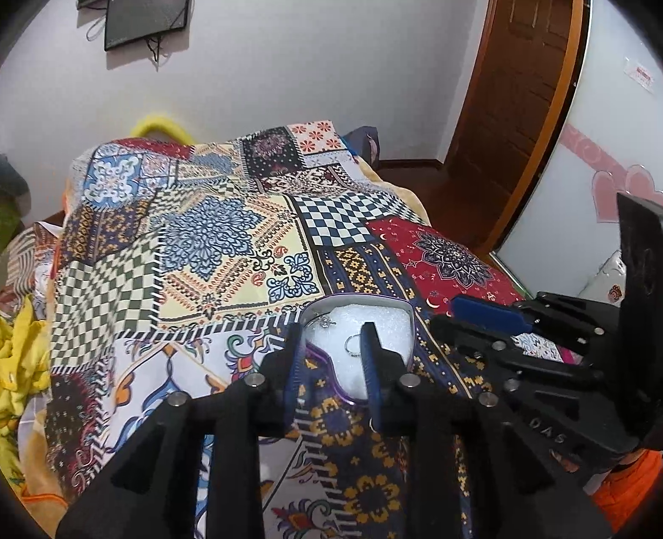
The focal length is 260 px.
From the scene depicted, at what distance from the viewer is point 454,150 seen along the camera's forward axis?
1779 mm

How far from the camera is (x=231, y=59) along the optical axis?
0.849 m

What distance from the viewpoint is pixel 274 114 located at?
118.0 centimetres

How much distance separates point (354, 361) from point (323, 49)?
4.748ft

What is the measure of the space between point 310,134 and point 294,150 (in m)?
0.082

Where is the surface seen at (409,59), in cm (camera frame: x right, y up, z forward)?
(48.9, 132.3, 118.5)

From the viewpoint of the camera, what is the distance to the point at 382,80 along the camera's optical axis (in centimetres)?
125.5

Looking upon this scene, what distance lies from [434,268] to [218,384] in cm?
25.7

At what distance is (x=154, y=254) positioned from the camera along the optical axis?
0.801 ft

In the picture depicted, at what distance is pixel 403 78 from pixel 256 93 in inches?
36.96

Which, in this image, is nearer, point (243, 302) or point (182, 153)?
point (243, 302)

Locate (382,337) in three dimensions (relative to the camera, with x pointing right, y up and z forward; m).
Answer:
(0.043, -0.057, 0.210)

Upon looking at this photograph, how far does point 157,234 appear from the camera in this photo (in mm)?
269

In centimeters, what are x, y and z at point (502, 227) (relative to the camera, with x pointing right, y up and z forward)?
(80.6, 19.6, 102.5)

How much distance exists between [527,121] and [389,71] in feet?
3.126

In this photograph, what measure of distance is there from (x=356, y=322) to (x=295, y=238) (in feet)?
0.408

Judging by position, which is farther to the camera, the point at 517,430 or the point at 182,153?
the point at 182,153

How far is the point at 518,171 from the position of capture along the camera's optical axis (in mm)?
1317

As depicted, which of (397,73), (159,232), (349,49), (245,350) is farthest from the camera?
(397,73)

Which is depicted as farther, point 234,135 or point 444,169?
point 444,169

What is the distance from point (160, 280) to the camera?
0.763 feet

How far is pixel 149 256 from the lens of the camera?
24.3cm

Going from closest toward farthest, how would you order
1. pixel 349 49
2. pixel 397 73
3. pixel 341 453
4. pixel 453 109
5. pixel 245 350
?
1. pixel 341 453
2. pixel 245 350
3. pixel 349 49
4. pixel 397 73
5. pixel 453 109
